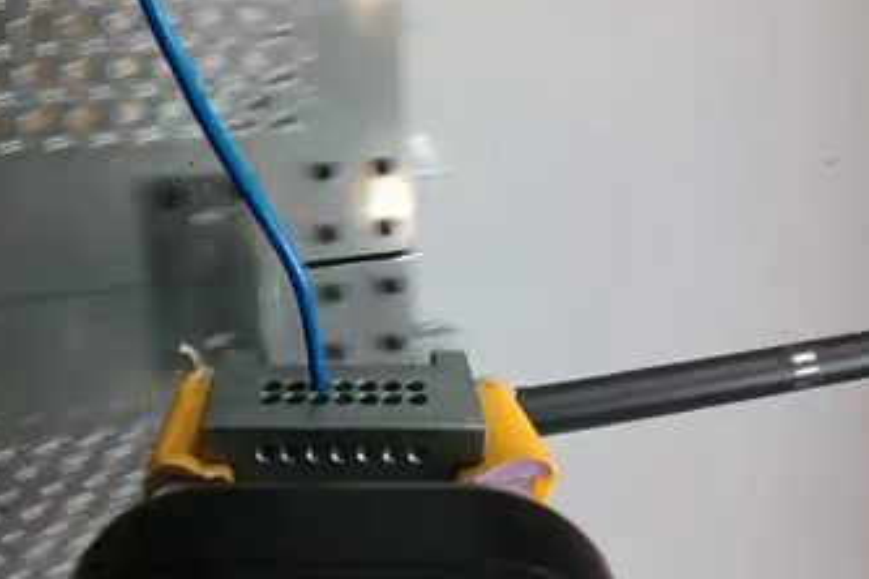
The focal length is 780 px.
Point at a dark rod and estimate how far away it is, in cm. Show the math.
Pixel: (687, 376)
Opposite edges: (699, 360), (706, 404)
Size in pixels = sqrt((706 - 699)^2 + (404 - 360)^2) = 45 px
Actual size ≈ 2.6 cm
Depth = focal length * actual size / size in pixels = 780 * 2.6 / 45 = 45.1 cm
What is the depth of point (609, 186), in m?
0.439
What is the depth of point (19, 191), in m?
0.356
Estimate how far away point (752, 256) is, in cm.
47.2
